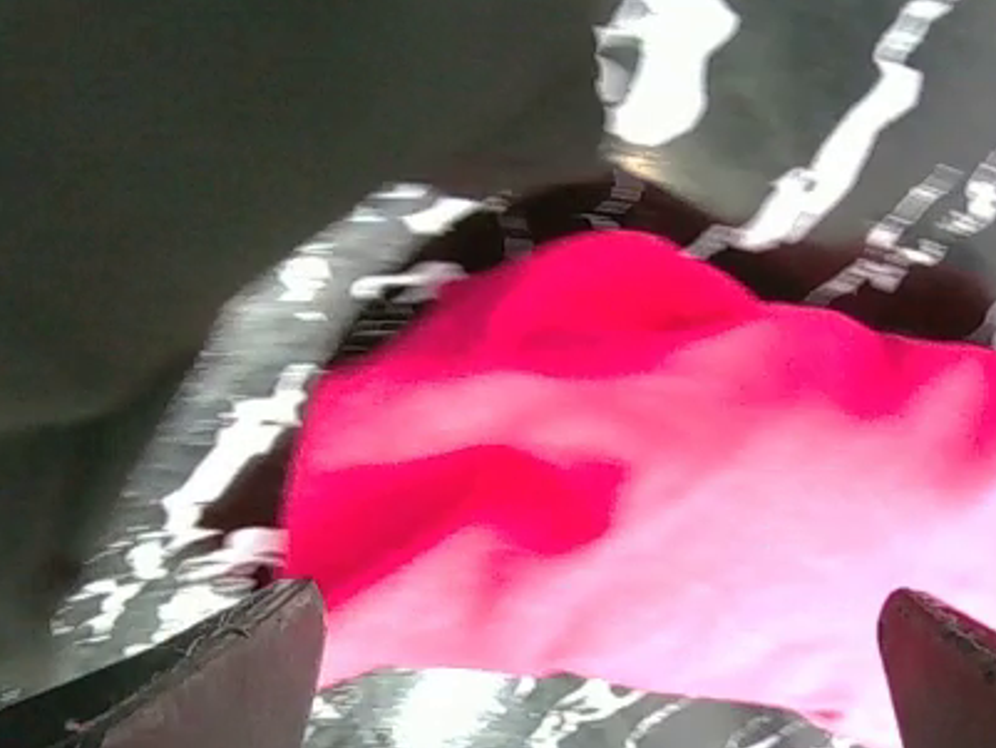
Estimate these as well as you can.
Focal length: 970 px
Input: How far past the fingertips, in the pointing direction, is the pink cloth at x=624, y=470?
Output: 4.4 centimeters
